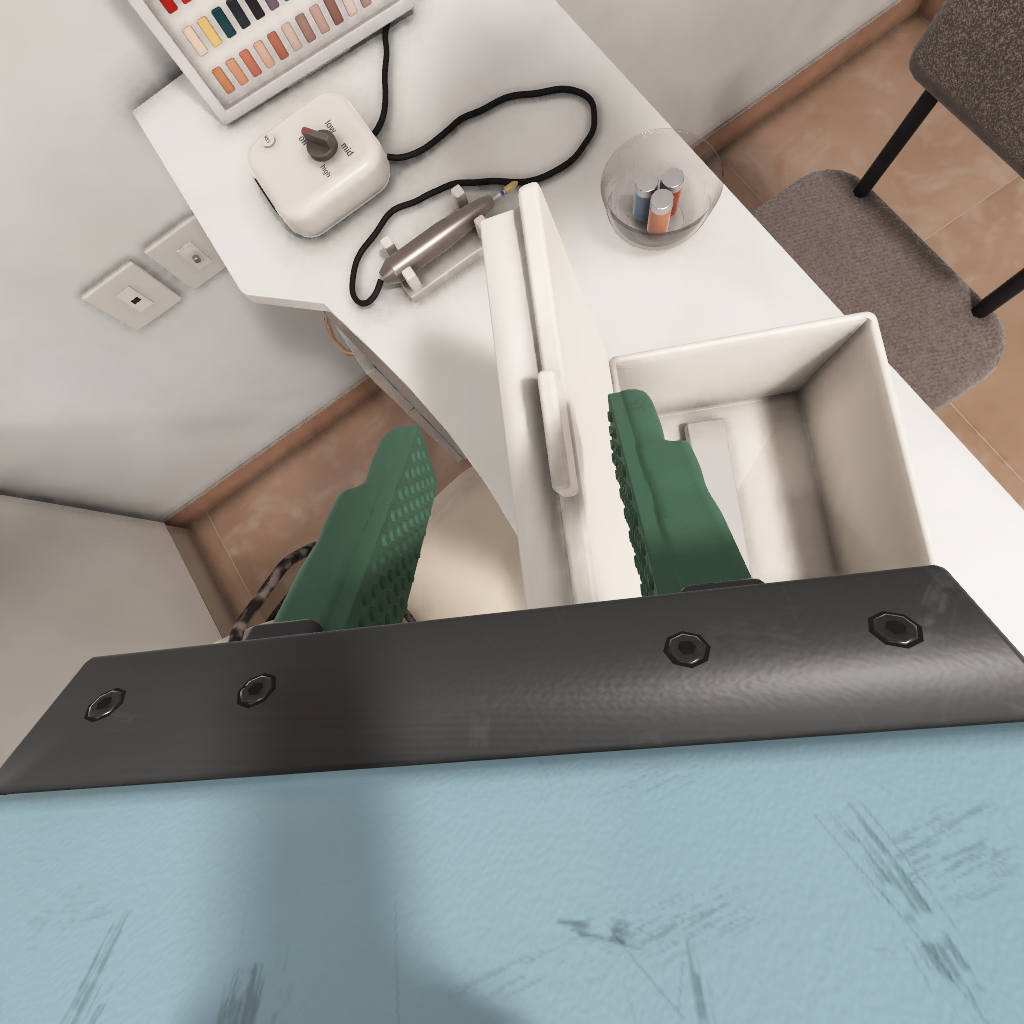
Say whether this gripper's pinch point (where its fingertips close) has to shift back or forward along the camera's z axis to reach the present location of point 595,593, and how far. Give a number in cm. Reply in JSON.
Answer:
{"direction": "forward", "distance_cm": 2.3}

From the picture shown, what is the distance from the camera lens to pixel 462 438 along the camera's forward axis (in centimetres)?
50.0

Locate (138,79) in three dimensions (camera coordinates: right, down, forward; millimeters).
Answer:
(-419, -486, 613)

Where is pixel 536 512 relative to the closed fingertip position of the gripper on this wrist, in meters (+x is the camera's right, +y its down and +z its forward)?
(0.007, 0.020, 0.035)

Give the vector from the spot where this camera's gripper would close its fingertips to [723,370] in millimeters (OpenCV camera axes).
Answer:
(150, -82, 240)

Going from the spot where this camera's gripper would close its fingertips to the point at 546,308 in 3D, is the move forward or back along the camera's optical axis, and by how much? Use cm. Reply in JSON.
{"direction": "forward", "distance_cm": 4.0}

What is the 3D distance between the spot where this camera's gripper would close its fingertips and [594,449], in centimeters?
7.9

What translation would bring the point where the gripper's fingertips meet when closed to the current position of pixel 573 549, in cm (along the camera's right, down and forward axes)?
(1.8, 3.2, 2.6)

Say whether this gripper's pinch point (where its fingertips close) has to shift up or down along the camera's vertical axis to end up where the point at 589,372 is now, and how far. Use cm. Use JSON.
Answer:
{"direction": "up", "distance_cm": 4.4}

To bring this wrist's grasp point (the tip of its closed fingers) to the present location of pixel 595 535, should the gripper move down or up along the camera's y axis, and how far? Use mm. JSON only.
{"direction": "down", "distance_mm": 28}

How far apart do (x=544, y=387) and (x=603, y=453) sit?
0.083 metres

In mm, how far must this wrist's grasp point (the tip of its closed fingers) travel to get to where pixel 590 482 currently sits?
55

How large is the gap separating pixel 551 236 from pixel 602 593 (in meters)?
0.137

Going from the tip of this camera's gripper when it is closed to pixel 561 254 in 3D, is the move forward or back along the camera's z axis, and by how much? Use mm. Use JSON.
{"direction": "forward", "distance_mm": 76}

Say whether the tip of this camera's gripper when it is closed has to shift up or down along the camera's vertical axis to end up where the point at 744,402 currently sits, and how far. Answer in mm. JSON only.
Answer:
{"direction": "up", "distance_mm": 73}

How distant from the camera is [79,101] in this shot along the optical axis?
23.61 inches

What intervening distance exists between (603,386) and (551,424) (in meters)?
0.139

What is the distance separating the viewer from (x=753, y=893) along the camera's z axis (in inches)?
1.57

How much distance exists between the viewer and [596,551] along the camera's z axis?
18.6 cm

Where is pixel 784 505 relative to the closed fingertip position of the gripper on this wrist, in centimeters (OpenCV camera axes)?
(22.0, 1.5, 29.2)
